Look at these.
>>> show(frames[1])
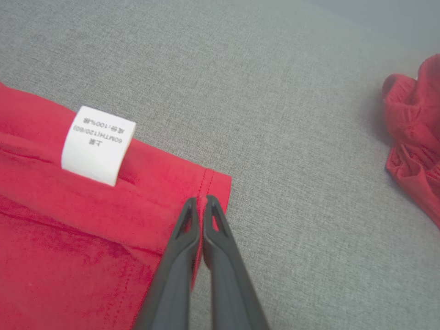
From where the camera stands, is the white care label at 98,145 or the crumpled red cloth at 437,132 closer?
the white care label
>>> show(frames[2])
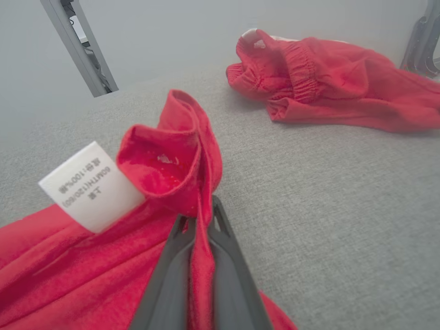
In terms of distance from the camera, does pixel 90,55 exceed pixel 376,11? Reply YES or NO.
NO
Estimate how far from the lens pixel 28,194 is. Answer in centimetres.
17 centimeters
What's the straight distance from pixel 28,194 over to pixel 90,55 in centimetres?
50 centimeters
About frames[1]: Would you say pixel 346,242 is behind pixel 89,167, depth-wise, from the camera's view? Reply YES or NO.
YES
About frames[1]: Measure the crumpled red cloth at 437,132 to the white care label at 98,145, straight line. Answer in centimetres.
24 centimeters
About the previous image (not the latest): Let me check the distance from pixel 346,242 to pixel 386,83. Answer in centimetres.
16 centimeters
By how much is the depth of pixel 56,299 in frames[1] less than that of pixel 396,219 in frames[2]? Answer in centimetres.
3 centimeters
